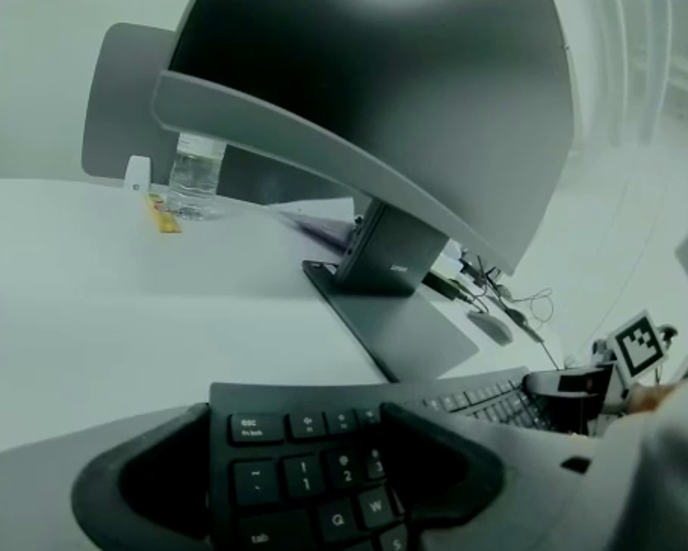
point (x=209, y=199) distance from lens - 11.0 in
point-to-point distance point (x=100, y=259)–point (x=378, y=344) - 10.3 in
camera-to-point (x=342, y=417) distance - 3.9 in
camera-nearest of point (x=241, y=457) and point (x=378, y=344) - point (x=241, y=457)
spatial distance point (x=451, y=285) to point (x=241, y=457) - 20.4 in
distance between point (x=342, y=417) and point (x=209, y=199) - 12.4 in
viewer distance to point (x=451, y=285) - 19.7 in
